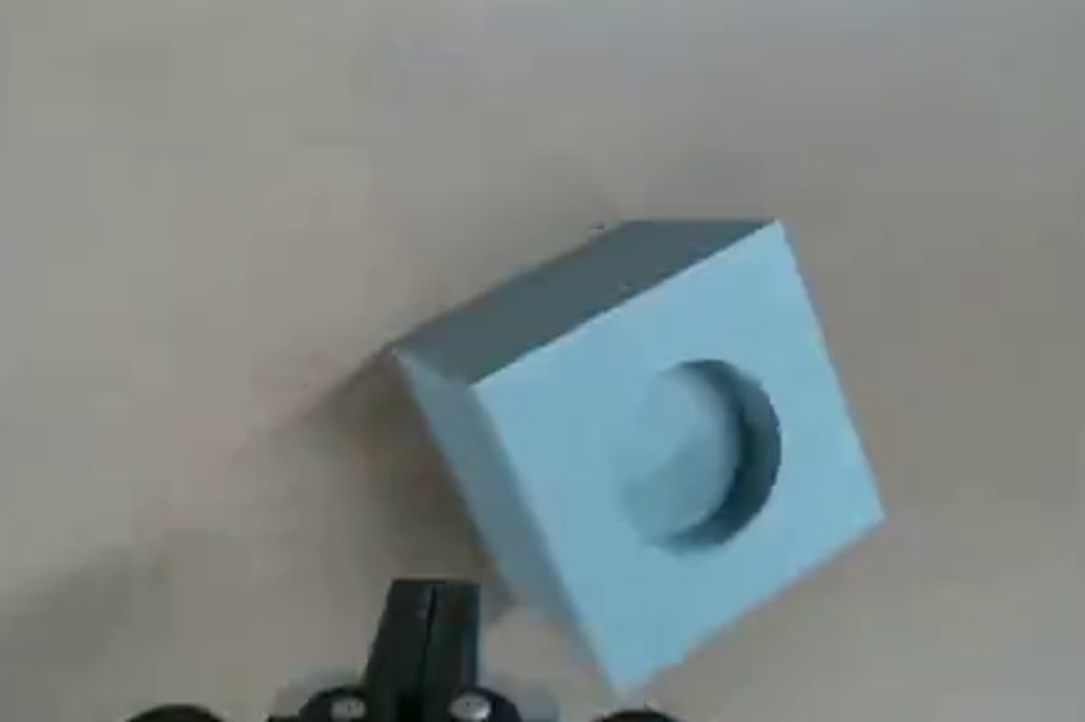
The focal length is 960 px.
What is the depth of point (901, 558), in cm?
37.5
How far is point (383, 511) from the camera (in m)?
0.31
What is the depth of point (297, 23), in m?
0.28
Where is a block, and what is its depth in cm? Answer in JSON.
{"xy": [637, 407], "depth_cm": 24.8}
